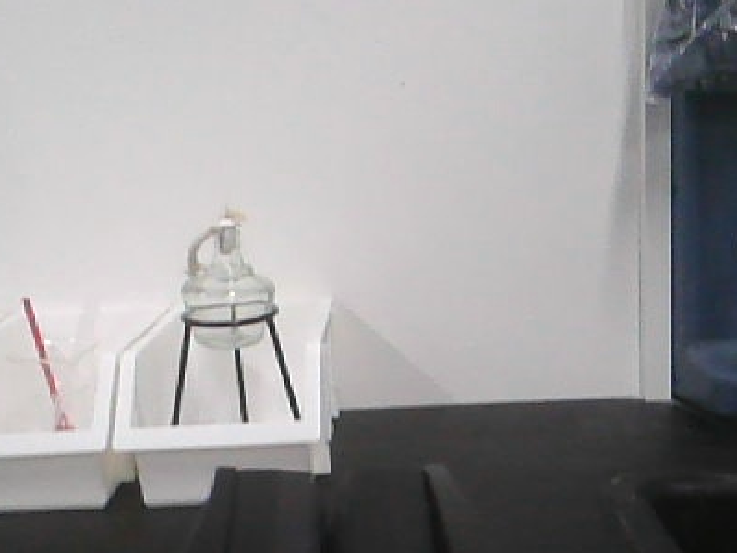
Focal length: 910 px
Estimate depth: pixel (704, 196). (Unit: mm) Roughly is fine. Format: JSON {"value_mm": 829}
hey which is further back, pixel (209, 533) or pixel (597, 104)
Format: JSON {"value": "pixel (597, 104)"}
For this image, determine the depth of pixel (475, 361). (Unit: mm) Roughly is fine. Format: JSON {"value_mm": 893}
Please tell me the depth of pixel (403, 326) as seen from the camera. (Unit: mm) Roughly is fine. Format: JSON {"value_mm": 887}
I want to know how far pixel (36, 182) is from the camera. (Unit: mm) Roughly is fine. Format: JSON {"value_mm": 861}
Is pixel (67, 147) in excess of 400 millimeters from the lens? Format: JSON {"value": true}
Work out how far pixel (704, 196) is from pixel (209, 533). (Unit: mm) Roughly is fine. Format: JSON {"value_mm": 800}
